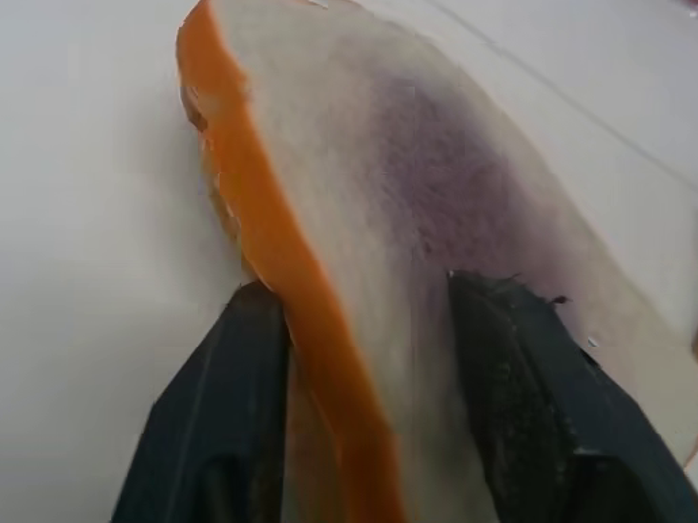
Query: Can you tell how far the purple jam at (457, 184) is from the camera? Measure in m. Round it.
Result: 0.12 meters
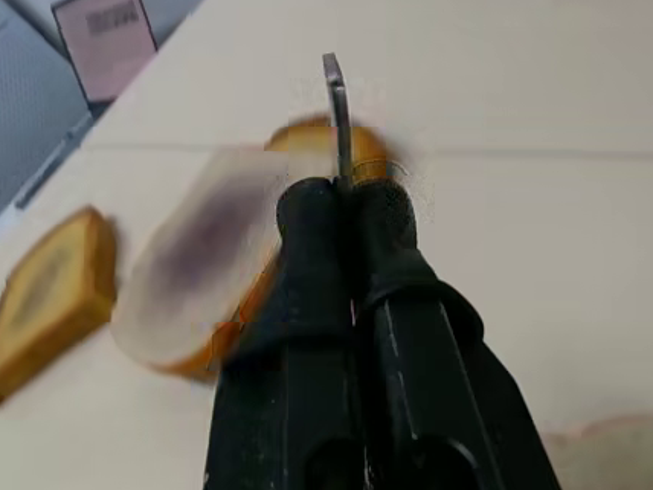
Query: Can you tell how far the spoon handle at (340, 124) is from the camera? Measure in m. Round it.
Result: 0.10 meters
